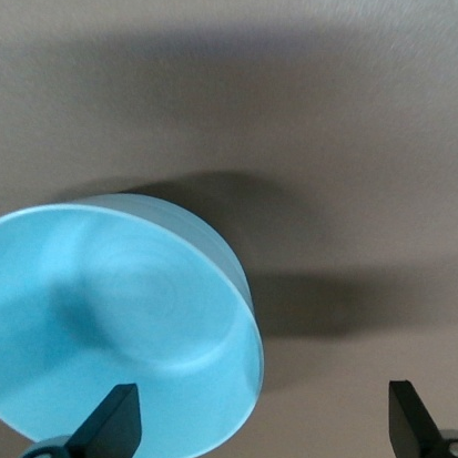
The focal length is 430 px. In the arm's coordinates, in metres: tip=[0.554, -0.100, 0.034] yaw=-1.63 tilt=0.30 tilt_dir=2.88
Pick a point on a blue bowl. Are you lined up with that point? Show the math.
Blue bowl: at (102, 339)
Going straight down, the gripper lands at: (265, 386)
Offset right in the image ≈ -0.086 m
Offset up in the image ≈ -0.011 m (measured in the arm's xy plane; from this camera angle, the point appears above the landing spot)
Image right, in the arm's axes = (cos(yaw), sin(yaw)) = (cos(-1.63), sin(-1.63)) = (-0.059, -0.998)
Image up, in the arm's axes = (-sin(yaw), cos(yaw)) = (0.998, -0.059)
Move = offset right * image right + offset up * image up = -0.086 * (-0.059, -0.998) + (-0.011) * (0.998, -0.059) = (-0.006, 0.086) m
Goal = tip + move = (0.554, -0.100) + (-0.006, 0.086) = (0.548, -0.014) m
Length of the move = sqrt((-0.006)^2 + 0.086^2) = 0.086 m
Lined up (within 0.02 m)? 0.086 >= 0.02, so no
